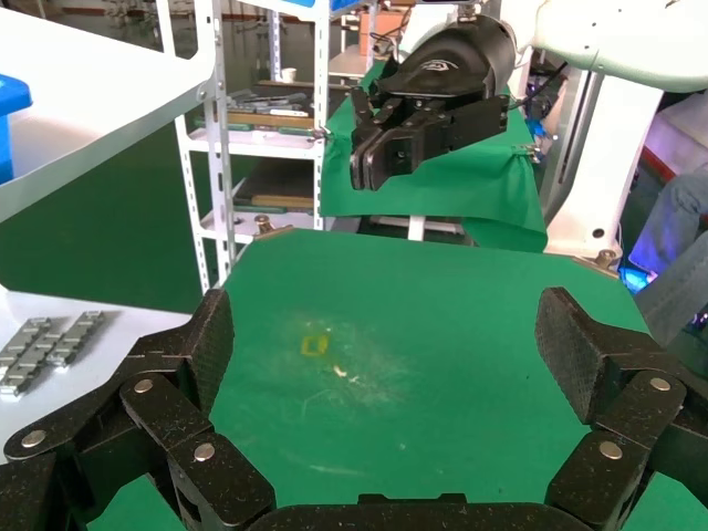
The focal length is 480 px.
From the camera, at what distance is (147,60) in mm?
486

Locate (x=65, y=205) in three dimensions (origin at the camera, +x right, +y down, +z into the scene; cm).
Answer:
(-150.8, -31.6, 249.1)

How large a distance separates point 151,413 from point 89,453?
0.045ft

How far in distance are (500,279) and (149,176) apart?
8.642ft

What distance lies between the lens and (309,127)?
1.55m

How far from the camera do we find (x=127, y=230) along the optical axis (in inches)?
91.05

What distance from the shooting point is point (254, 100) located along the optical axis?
1.70m

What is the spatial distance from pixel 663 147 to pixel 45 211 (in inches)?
156.86

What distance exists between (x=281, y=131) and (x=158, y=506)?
1.32 metres

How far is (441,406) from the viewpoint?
0.50 m

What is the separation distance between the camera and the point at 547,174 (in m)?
1.94

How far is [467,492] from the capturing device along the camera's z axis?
42.2cm

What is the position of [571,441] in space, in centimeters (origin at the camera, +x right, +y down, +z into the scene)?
(21.7, 17.6, 47.8)

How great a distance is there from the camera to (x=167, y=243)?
2.23 meters

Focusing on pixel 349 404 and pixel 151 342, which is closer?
pixel 151 342

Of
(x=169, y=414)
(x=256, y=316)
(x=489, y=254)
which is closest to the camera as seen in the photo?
(x=169, y=414)

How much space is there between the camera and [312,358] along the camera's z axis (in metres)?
0.55

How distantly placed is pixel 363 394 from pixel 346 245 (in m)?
0.31

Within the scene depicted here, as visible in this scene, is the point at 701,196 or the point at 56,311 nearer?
the point at 56,311

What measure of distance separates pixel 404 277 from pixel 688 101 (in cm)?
356.3

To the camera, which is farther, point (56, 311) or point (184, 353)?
point (56, 311)

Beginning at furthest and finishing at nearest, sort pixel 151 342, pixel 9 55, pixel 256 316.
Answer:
pixel 256 316 → pixel 9 55 → pixel 151 342

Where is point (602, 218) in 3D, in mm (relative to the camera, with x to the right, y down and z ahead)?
(951, -180, 1848)
